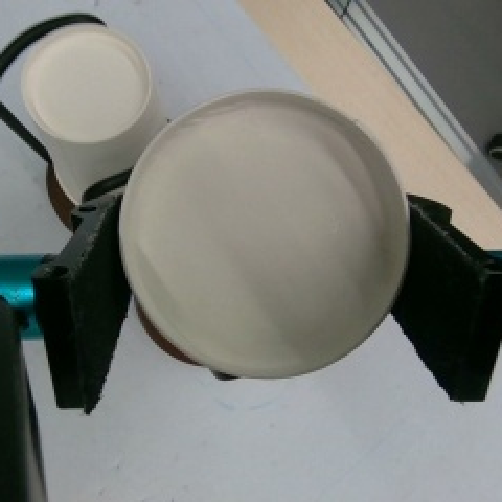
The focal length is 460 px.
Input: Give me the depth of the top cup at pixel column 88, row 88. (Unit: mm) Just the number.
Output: 191
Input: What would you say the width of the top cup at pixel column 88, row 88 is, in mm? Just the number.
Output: 51
